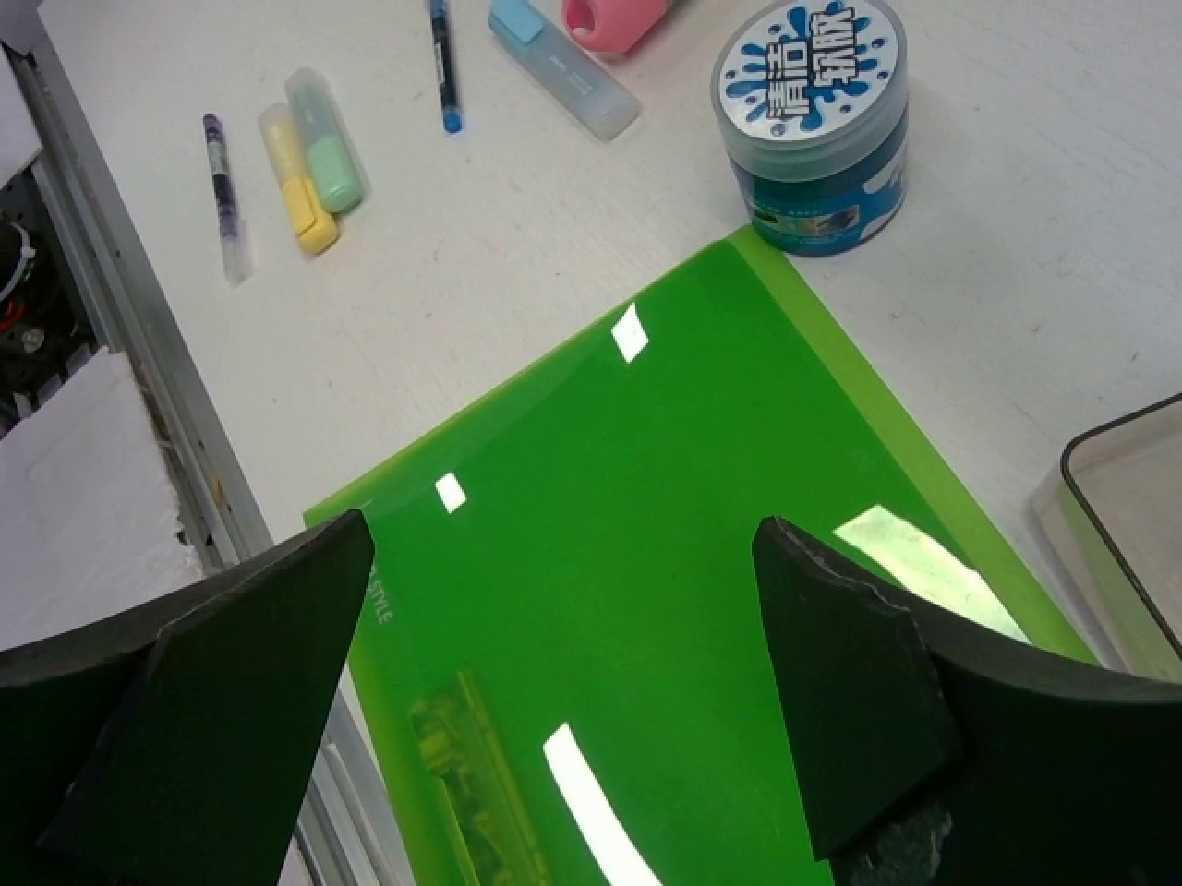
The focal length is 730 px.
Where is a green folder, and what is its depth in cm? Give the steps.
Pixel: (560, 663)
Edge pixels: (395, 811), (936, 454)
Size in the image = √((936 - 395)² + (811 - 454)²) = 648 px
Real size ≈ 25.1 cm
Depth = focal length · real size / size in the image = 730 · 25.1 / 648 = 28.3 cm
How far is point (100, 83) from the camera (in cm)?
56.3
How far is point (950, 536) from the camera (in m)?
0.25
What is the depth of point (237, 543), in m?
0.39
